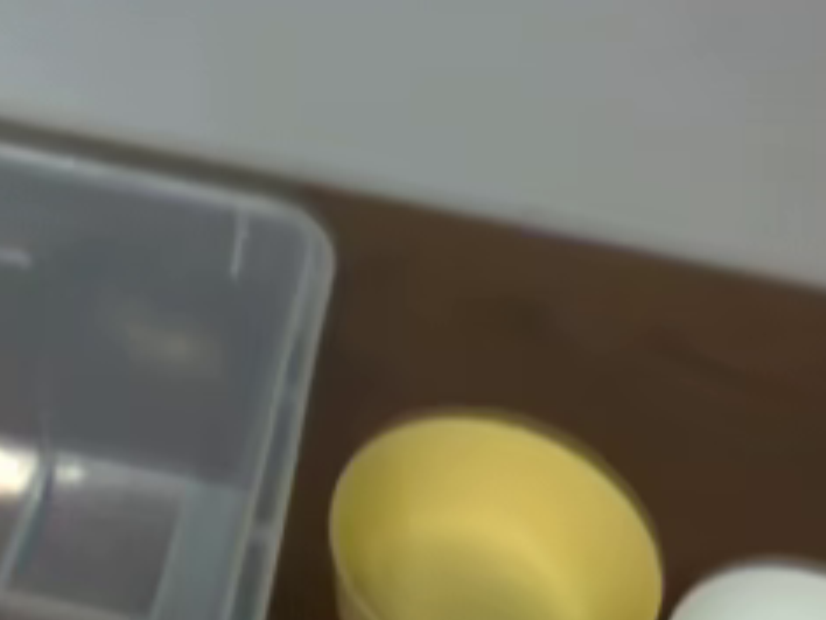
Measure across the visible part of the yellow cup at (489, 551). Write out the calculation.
Actual size ~ 11.9 cm
Endpoints: (333, 498), (657, 609)
Size in pixels = sqrt((657 - 333)**2 + (609 - 498)**2) = 342 px
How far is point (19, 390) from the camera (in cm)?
41.0
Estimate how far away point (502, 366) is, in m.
0.520
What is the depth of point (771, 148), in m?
0.551
